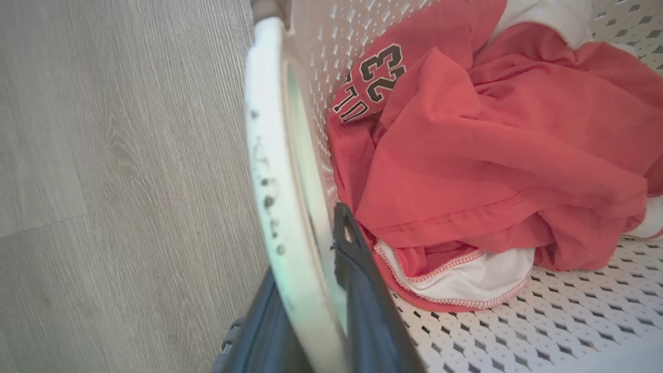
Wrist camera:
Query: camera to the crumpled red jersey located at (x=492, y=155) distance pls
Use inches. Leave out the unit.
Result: 5.1
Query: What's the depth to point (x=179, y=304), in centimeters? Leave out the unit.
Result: 35.9
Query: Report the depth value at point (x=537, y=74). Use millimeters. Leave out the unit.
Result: 161
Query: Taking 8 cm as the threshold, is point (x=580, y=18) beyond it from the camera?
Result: Yes.
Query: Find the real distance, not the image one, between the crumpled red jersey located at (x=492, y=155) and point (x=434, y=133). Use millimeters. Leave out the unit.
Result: 33
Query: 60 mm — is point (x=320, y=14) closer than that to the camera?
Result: No.
